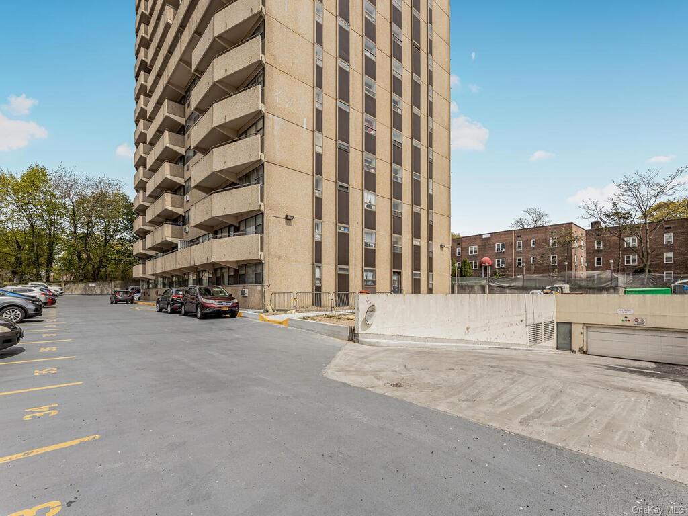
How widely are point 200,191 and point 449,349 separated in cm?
2467

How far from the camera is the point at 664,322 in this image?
18.3 m

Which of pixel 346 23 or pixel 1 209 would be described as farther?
pixel 1 209

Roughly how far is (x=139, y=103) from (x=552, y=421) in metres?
54.3

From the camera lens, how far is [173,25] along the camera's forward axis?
104ft

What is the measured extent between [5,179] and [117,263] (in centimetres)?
1918

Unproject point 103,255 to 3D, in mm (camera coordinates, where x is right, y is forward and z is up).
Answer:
(-42412, 59094, 415)

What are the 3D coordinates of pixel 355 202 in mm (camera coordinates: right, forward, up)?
(832, 25109, 4159)

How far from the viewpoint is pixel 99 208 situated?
183 ft

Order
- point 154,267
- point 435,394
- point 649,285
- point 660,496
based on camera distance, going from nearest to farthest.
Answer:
point 660,496, point 435,394, point 649,285, point 154,267

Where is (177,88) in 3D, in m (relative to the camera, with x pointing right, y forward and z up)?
(-16.66, 33.53, 17.00)

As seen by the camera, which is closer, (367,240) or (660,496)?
(660,496)

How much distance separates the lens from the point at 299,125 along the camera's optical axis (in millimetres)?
22281

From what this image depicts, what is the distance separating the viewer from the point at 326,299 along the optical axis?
899 inches

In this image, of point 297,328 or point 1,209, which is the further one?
point 1,209

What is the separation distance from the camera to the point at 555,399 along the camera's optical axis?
5582mm

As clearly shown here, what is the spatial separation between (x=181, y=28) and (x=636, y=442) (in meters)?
39.8

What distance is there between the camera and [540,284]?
29.2 meters

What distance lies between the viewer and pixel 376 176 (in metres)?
27.0

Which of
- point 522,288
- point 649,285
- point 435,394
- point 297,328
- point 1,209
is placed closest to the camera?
point 435,394

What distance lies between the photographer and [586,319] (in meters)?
20.9

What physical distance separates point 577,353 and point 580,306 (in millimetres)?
2978

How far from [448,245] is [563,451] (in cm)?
3180
